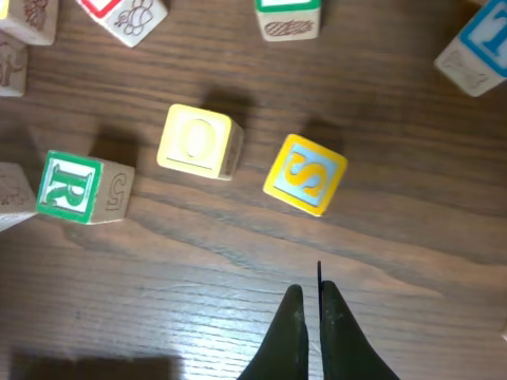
Could you tell me whether the yellow cube seen at (310, 168) would fit into a gap 6 centimeters wide? Yep.
What depth does the camera see the yellow cube seen at (310, 168) at? Use centimeters. 15.5
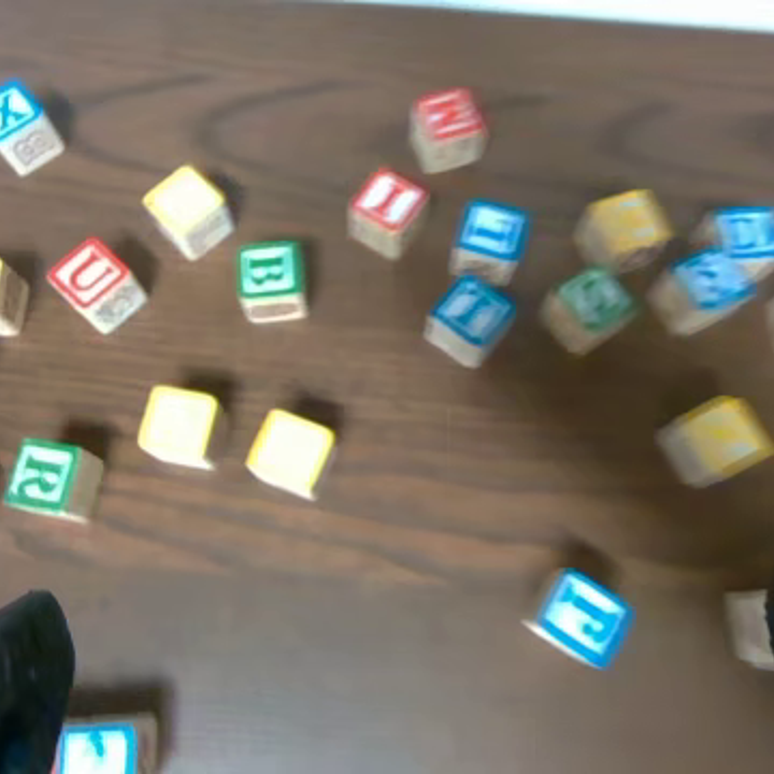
Could you tell me whether the green-printed cube seen at (271, 287) would fit into a gap 1 centimeter wide? Nope.
What depth does the camera see the yellow cube seen at (291, 452) at? Use centimeters. 31.6
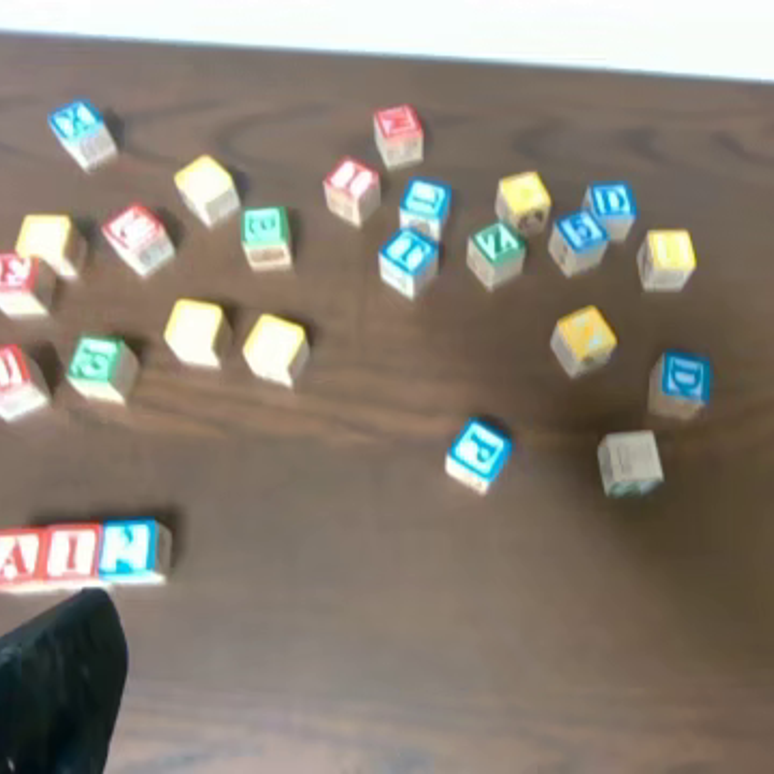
What depth does the camera see the yellow cube seen at (276, 345) at? Use centimeters. 44.4
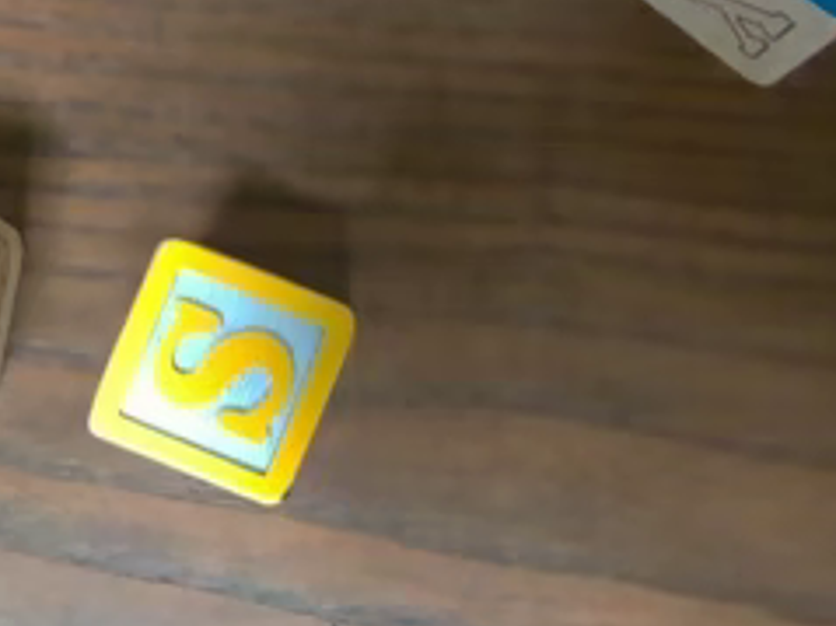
What depth does the camera see the yellow cube seen at (236, 340) at? Use centimeters. 15.8
